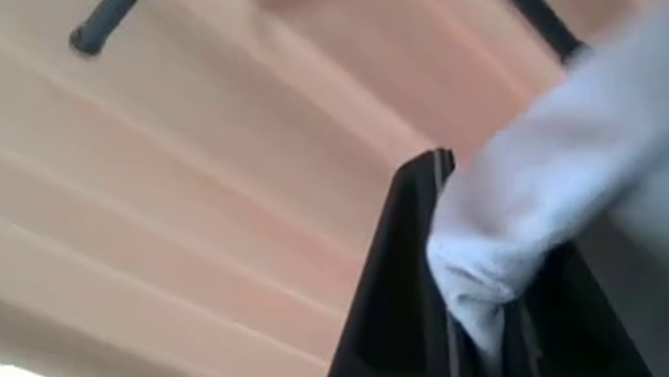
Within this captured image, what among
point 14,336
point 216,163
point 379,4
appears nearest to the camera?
point 379,4

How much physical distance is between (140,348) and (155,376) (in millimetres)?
105

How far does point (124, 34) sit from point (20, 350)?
0.734 m

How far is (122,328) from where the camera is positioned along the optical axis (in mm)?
1235

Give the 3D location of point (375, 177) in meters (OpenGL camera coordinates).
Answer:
(0.060, 0.015, -0.920)

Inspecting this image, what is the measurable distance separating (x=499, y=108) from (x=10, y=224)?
0.732 metres

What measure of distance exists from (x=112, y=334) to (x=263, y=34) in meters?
0.750

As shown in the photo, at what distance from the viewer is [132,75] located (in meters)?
0.798

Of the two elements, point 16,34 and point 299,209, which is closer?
point 16,34

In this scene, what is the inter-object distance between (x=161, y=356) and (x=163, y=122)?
64.0 cm

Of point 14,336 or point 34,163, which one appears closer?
point 34,163

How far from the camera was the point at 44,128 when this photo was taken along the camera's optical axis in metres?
0.880

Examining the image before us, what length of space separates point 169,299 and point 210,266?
0.449 feet

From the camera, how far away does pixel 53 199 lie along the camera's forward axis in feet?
3.225

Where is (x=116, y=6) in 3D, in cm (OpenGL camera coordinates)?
(-16.7, 14.1, -52.4)

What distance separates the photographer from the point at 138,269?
3.642ft

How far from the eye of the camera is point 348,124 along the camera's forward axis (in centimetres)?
84.4

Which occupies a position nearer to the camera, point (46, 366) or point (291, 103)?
point (291, 103)

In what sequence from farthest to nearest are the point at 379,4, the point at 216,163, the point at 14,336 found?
the point at 14,336, the point at 216,163, the point at 379,4

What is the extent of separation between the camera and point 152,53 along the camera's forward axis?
777 millimetres

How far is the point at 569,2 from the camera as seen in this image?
0.697 m

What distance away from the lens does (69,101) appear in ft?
2.766

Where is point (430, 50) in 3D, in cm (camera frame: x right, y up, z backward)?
(11.3, 16.2, -74.9)
